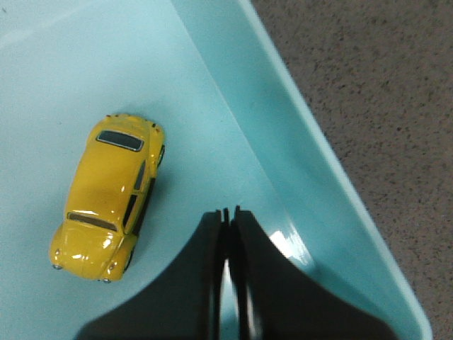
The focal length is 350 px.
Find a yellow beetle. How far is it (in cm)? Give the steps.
Position in the image: (95, 240)
Opposite edges: (82, 276), (138, 116)
Span in pixels = sqrt((138 - 82)**2 + (276 - 116)**2) = 170 px
True span ~ 10.3 cm
Depth = focal length * true span / span in pixels = 350 * 10.3 / 170 = 21.2 cm
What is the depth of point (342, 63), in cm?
26.2
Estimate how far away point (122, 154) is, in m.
0.203
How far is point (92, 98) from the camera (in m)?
0.243
